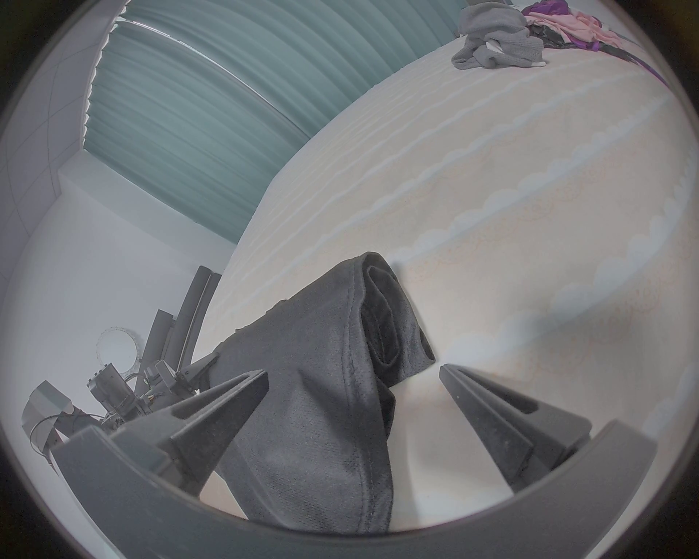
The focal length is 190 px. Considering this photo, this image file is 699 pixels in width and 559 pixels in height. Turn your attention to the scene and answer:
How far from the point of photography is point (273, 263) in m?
0.31

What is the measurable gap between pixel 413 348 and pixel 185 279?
2.49m

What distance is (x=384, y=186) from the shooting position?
19.1 centimetres

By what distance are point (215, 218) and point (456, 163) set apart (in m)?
2.47

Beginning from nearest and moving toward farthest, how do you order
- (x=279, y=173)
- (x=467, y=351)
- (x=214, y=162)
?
(x=467, y=351)
(x=279, y=173)
(x=214, y=162)

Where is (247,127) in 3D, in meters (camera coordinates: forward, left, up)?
(1.126, 0.807, 1.212)

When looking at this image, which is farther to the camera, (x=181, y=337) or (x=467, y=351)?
(x=181, y=337)

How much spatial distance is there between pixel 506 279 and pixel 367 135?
0.36 meters

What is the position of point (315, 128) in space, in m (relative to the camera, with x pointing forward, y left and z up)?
(1.191, 0.256, 1.154)

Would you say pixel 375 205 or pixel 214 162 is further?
pixel 214 162

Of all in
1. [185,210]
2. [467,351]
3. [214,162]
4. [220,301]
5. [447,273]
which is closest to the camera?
[467,351]

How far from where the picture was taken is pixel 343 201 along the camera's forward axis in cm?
23.7

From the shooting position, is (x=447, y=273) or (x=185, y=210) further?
(x=185, y=210)

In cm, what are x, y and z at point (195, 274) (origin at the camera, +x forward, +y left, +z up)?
(175.6, 172.3, 6.6)

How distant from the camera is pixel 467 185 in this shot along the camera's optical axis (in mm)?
119

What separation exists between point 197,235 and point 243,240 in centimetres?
176.5

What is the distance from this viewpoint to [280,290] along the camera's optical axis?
0.25m

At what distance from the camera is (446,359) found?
8.6 centimetres

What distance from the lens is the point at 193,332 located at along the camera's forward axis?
1.55 meters

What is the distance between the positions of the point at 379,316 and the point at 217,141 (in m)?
1.98

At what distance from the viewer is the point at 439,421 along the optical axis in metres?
0.07

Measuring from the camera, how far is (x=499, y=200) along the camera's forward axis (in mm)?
98

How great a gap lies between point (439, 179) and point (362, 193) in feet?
0.32
